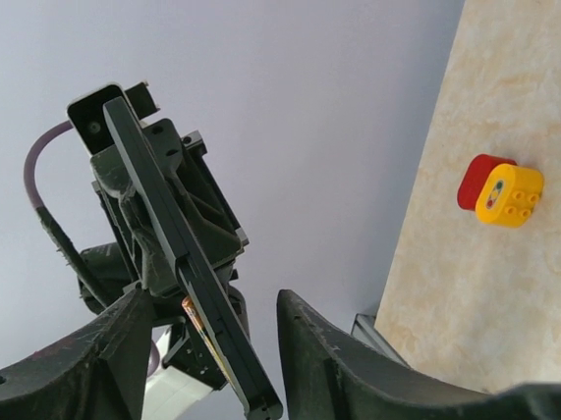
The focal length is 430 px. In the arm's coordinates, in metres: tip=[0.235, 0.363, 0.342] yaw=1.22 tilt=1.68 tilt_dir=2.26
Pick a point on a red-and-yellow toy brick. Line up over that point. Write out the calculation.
Red-and-yellow toy brick: at (510, 193)
Spot straight below the gripper: (211, 296)
Error right in the picture ≈ 0.041 m
Error up in the picture ≈ 0.264 m
Picture right, in the arm's axes = (cos(yaw), sin(yaw)) = (cos(1.22), sin(1.22)) = (0.344, 0.939)
Picture up, in the arm's axes = (-sin(yaw), cos(yaw)) = (-0.939, 0.344)
Move = error right · picture right + error up · picture up = 0.041 · (0.344, 0.939) + 0.264 · (-0.939, 0.344) = (-0.234, 0.129) m
Goal = tip + move = (0.235, 0.363) + (-0.234, 0.129) = (0.001, 0.492) m
Distance to move = √((-0.234)² + 0.129²) = 0.267 m
Lined up already (within 0.02 m)? 0.267 ≥ 0.02, so no
